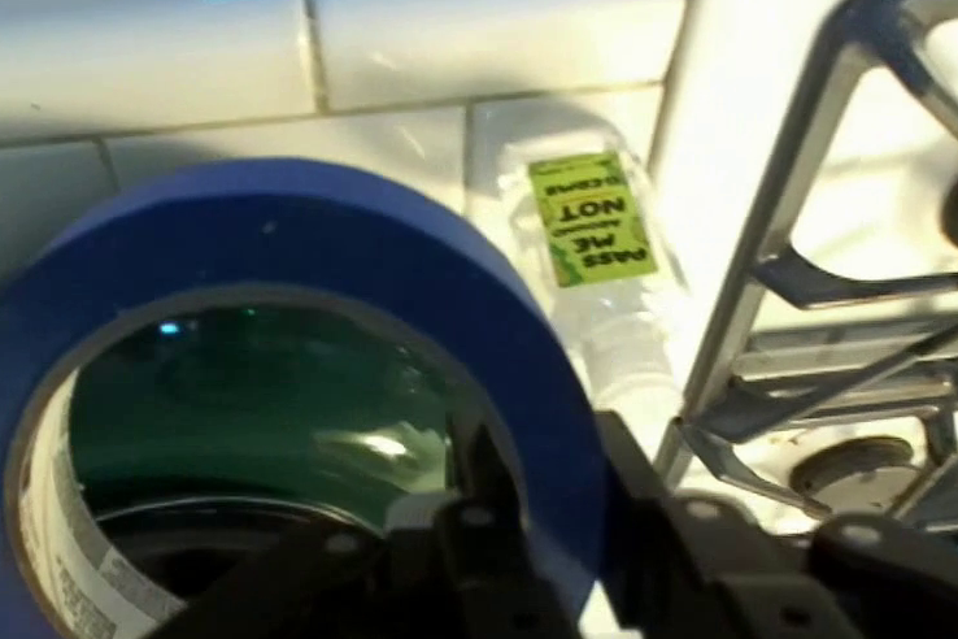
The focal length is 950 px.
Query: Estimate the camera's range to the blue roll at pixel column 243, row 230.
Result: From the viewpoint of this photo, the blue roll at pixel column 243, row 230 is 12.3 centimetres away.
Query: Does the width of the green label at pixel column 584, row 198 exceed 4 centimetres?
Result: No.
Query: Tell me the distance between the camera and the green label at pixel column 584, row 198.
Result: The depth at the green label at pixel column 584, row 198 is 28.7 centimetres.
